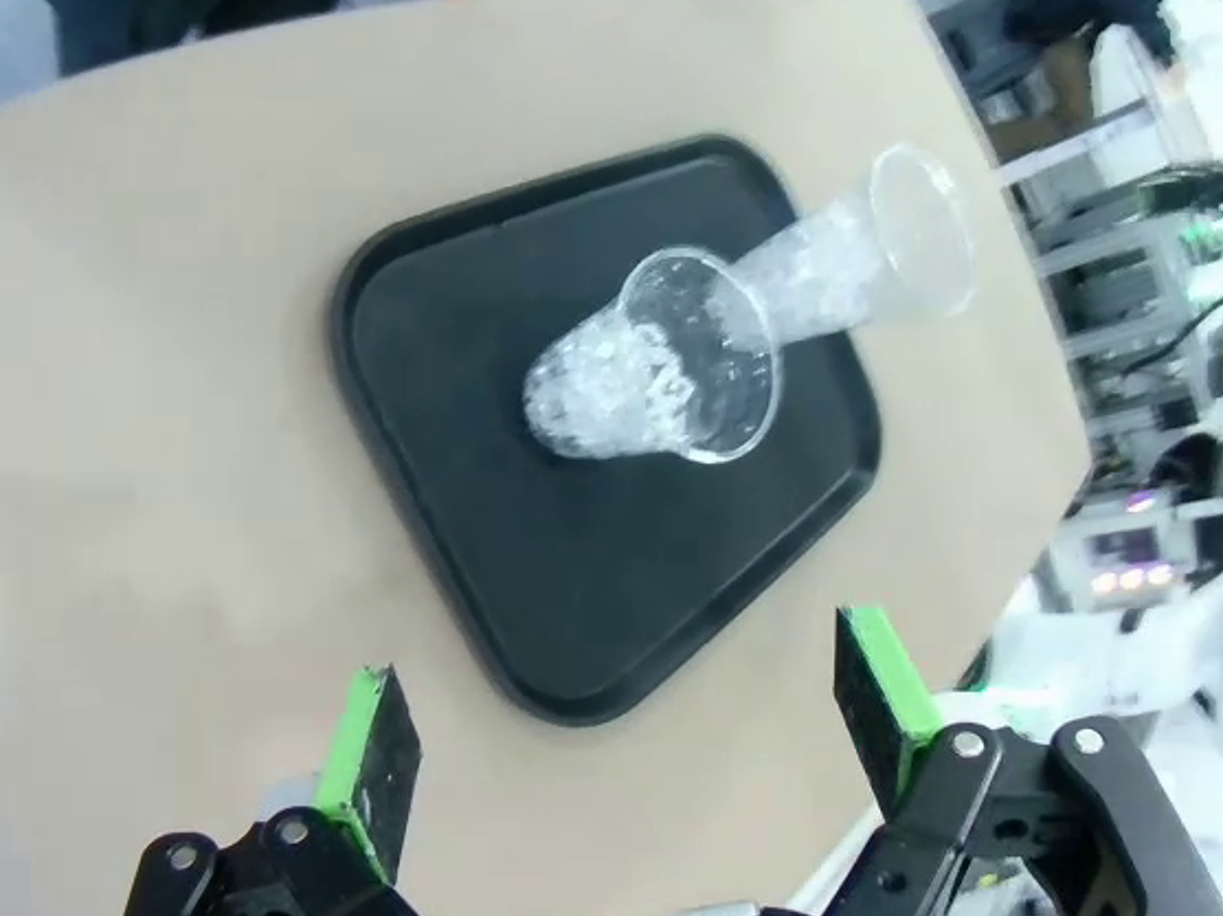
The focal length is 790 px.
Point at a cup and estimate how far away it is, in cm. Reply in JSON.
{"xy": [629, 352], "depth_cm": 31.5}
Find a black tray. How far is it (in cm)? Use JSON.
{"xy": [589, 574], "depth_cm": 41.0}
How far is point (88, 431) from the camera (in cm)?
28.6
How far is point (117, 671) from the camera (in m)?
0.28
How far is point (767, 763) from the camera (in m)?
0.47
